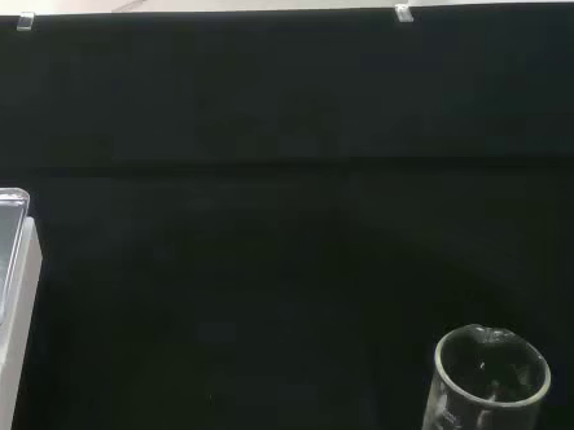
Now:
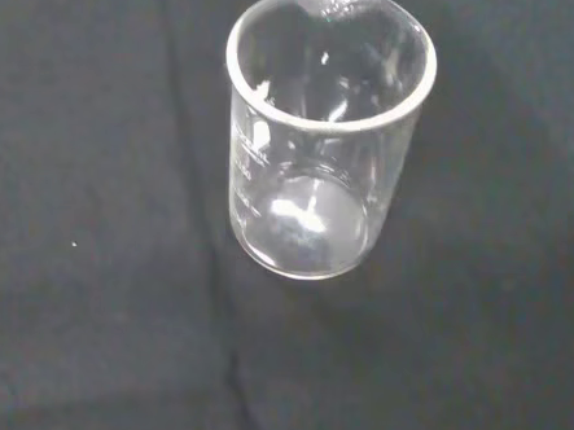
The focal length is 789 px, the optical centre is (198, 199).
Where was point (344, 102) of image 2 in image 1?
[494, 394]
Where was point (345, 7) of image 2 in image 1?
[494, 338]
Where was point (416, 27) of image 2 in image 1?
[539, 357]
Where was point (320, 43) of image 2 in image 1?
[480, 357]
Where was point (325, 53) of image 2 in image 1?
[482, 362]
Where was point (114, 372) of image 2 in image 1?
out of view
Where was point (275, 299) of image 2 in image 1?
out of view
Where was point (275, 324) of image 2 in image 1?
out of view
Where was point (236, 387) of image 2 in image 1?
out of view
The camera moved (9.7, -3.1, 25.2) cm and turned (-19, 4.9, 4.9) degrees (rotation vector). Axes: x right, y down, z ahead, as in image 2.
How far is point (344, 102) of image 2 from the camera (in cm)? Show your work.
Match in image 1: (494, 394)
Lens distortion: small
Corrected for the turn = (494, 394) rotated by (19, -4.9, -4.9) degrees = (417, 105)
Disparity in x = 417 - 344 = 73 px
Pixels from centre = 417 - 198 = 219 px
Depth = (focal length * move right - pixels from centre * move ahead) / disparity = (789 * 9.7 - 219 * 25.2) / 73 = (7653.3 - 5518.8) / 73 = 2134.5 / 73 = 29.2 cm
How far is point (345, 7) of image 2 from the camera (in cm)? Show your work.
Match in image 1: (494, 338)
Lens distortion: small
Corrected for the turn = (494, 338) rotated by (19, -4.9, -4.9) degrees = (419, 51)
Disparity in x = 419 - 345 = 74 px
Pixels from centre = 419 - 198 = 221 px
Depth = (focal length * move right - pixels from centre * move ahead) / disparity = (789 * 9.7 - 221 * 25.2) / 74 = (7653.3 - 5569.2) / 74 = 2084.1 / 74 = 28.2 cm
